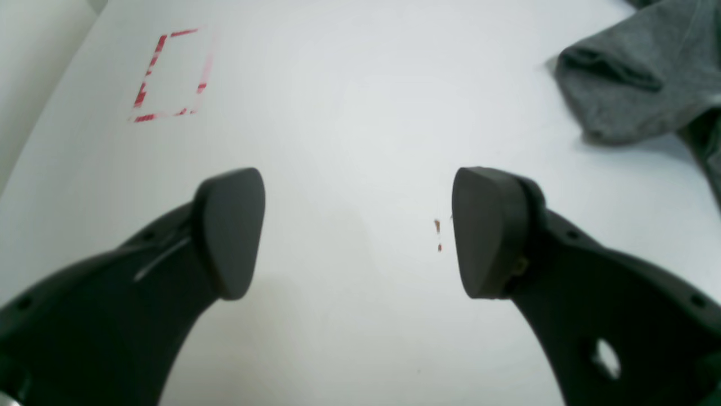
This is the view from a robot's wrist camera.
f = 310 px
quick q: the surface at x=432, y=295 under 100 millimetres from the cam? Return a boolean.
False
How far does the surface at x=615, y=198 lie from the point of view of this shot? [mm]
Its depth is about 194 millimetres.
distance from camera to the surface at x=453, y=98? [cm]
It's about 25.6 centimetres away.
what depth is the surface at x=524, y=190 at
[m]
It's 0.073 metres away.
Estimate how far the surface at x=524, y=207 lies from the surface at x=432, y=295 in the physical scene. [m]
Just about 0.123 metres.
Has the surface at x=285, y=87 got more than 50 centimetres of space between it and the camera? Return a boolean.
False
